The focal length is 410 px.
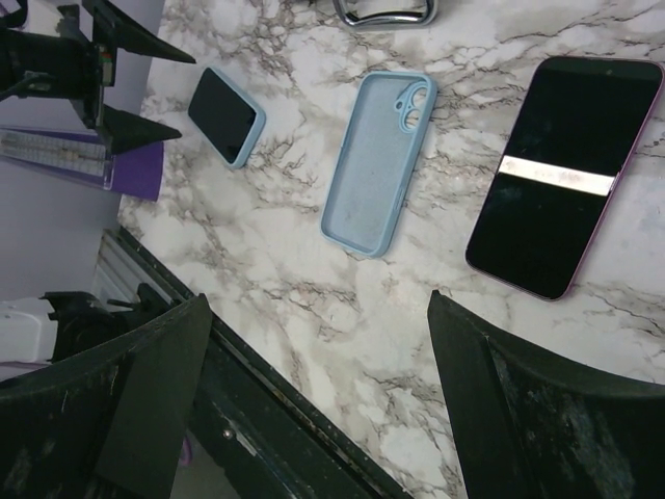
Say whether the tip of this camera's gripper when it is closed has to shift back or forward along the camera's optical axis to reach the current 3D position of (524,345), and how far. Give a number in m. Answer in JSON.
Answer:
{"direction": "back", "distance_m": 0.054}

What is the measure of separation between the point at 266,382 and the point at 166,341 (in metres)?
0.343

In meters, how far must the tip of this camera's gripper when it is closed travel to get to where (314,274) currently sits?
0.245

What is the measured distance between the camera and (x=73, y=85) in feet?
1.268

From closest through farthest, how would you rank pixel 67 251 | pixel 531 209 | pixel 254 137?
pixel 531 209, pixel 254 137, pixel 67 251

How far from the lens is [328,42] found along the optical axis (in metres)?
0.397

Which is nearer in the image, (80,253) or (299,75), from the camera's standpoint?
(299,75)

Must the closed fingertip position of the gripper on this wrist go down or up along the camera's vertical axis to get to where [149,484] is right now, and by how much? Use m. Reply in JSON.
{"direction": "down", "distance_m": 0.038}

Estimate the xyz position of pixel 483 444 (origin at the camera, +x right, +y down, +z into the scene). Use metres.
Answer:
(0.035, 0.046, 0.097)

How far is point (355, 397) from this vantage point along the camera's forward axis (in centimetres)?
35.3

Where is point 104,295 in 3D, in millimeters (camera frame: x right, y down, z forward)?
(-416, 79, 729)

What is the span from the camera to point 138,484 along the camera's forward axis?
9.5 cm

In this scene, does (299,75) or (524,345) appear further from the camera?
(299,75)

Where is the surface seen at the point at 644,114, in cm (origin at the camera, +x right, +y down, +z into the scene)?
(17.0, -7.5, 22.2)

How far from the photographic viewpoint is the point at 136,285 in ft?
2.110

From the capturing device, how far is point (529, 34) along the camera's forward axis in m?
0.274

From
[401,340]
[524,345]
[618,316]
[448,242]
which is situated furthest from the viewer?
[401,340]

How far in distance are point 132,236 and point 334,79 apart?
1.502 feet

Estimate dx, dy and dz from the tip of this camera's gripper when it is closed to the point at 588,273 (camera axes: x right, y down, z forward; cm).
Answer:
(15.9, -0.6, 9.5)

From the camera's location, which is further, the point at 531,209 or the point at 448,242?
the point at 448,242

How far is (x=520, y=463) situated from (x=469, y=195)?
0.241 metres

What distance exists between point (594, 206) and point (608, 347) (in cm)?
8.3

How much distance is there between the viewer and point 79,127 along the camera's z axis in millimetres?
648

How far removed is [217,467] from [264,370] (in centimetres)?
14.4

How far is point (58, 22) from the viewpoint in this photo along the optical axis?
0.404 meters

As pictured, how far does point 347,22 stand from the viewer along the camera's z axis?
1.202 feet

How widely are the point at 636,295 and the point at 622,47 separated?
0.146 m
